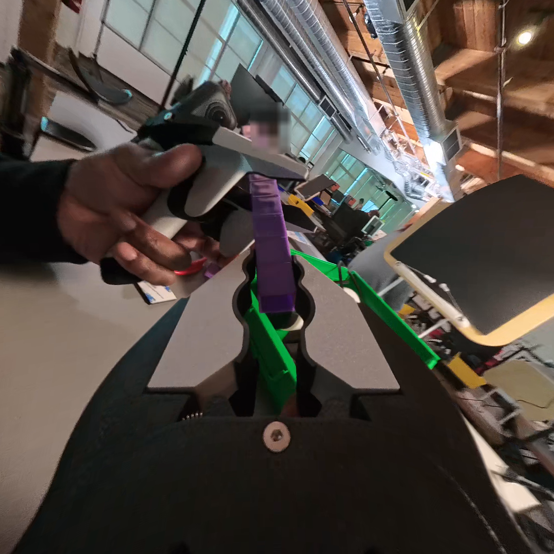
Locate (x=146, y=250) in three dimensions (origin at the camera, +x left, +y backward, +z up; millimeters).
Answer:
(95, -170, 20)

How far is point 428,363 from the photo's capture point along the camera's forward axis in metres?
0.334

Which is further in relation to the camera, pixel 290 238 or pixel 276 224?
pixel 290 238

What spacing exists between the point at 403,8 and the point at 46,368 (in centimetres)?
335.4

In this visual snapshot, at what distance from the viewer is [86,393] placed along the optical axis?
157mm

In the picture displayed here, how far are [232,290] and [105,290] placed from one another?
0.189 metres

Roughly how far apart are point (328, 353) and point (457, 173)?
6249 mm

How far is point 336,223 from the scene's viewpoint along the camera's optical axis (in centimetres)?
422.2

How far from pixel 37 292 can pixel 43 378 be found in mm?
75

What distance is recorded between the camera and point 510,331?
1.532 ft

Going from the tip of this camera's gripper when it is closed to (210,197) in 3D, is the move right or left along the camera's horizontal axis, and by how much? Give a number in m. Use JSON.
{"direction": "left", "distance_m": 0.039}

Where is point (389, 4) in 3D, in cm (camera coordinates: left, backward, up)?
(-101.4, -208.6, 244.3)

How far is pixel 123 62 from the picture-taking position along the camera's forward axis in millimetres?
4364

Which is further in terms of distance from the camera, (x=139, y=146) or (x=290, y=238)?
(x=290, y=238)

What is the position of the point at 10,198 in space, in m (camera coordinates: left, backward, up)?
(0.174, -0.152, 0.051)

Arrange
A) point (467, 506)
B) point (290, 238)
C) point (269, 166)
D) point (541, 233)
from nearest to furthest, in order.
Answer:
point (467, 506)
point (269, 166)
point (541, 233)
point (290, 238)

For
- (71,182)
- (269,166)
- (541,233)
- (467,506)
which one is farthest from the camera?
(541,233)

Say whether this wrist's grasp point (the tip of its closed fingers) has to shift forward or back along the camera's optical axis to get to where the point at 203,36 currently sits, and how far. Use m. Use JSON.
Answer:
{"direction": "forward", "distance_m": 4.497}

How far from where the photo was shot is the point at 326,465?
0.154ft

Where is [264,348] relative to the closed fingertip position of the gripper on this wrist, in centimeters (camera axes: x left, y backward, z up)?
(1.1, -8.9, -8.9)

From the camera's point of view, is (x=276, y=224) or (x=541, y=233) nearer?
(x=276, y=224)

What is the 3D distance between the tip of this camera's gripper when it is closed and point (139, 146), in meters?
0.125

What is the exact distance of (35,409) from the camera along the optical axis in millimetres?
137

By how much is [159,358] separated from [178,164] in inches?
4.90

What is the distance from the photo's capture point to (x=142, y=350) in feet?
0.242

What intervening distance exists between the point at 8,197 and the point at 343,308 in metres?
0.219

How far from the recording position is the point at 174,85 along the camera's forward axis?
464.1cm
